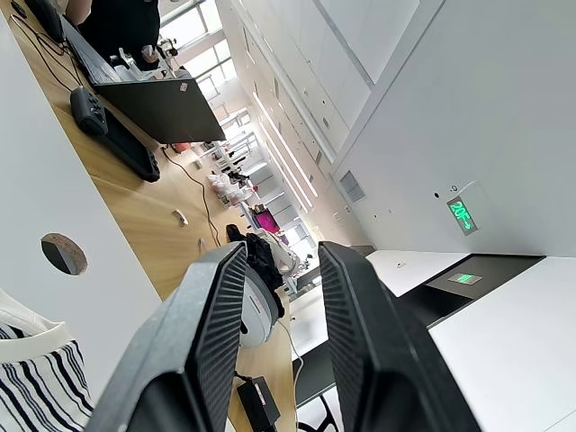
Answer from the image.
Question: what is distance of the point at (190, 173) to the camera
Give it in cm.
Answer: Maybe 108.9 centimeters.

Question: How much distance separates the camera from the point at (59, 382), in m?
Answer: About 0.197 meters.

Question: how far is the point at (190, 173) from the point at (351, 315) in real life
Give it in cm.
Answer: They're about 112.8 centimeters apart.

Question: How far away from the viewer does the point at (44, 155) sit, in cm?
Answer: The camera is 32.7 centimeters from the point at (44, 155).

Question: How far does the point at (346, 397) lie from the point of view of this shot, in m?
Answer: 0.067 meters, roughly.

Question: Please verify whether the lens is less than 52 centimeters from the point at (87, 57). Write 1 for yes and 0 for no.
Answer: 0

